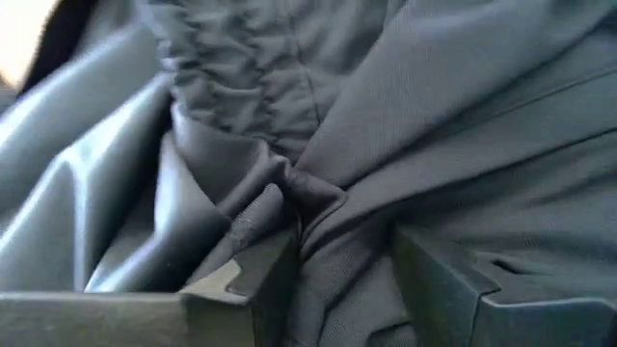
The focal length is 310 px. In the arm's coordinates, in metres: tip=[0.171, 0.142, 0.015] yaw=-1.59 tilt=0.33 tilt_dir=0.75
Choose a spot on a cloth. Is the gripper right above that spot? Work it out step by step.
Cloth: at (308, 197)
Spot straight below the gripper: (339, 230)
Error right in the picture ≈ -0.007 m
Error up in the picture ≈ 0.014 m
Picture right, in the arm's axes = (cos(yaw), sin(yaw)) = (cos(-1.59), sin(-1.59)) = (-0.019, -1.000)
Picture up, in the arm's axes = (-sin(yaw), cos(yaw)) = (1.000, -0.019)
Move = error right · picture right + error up · picture up = -0.007 · (-0.019, -1.000) + 0.014 · (1.000, -0.019) = (0.014, 0.007) m
Goal = tip + move = (0.171, 0.142) + (0.014, 0.007) = (0.185, 0.149) m
Length of the move = √(0.014² + 0.007²) = 0.016 m
Lined up (within 0.02 m)? 0.016 < 0.02, so yes
